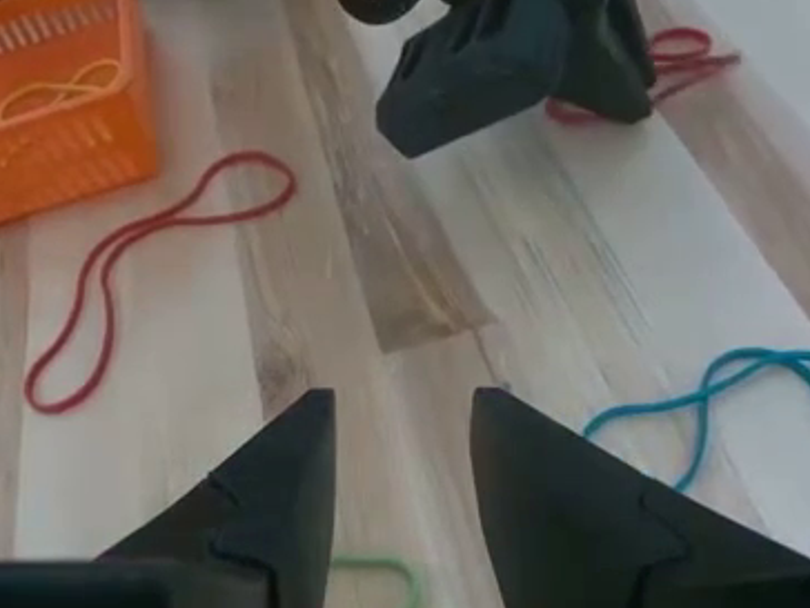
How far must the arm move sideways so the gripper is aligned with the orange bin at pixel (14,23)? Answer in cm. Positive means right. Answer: -18.2
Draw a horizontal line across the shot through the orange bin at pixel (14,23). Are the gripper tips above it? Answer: no
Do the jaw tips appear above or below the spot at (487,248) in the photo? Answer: below
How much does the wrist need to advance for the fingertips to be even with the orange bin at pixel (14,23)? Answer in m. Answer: 0.309
